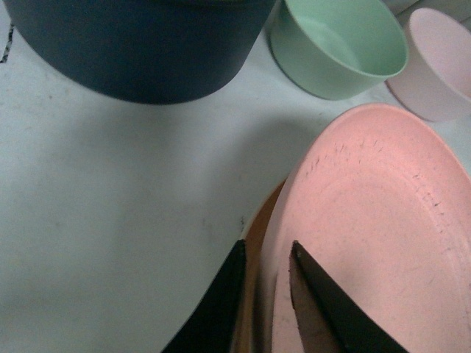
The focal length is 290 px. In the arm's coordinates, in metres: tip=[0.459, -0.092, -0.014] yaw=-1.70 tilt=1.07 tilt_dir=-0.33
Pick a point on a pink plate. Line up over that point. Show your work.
Pink plate: pixel (375, 201)
Where the gripper would land: (260, 242)
Offset right in the picture ≈ 0.095 m
Offset up in the picture ≈ 0.047 m
Picture right, in the arm's axes = (cos(yaw), sin(yaw)) = (cos(-1.70), sin(-1.70)) = (-0.129, -0.992)
Picture up, in the arm's axes = (-sin(yaw), cos(yaw)) = (0.992, -0.129)
Move = offset right × picture right + offset up × picture up = 0.095 × (-0.129, -0.992) + 0.047 × (0.992, -0.129) = (0.034, -0.100) m
New position = tip + move = (0.459, -0.092) + (0.034, -0.100) = (0.493, -0.192) m
Distance to move = √(0.034² + (-0.100)²) = 0.106 m
Already lined up (within 0.02 m)? 0.106 ≥ 0.02, so no
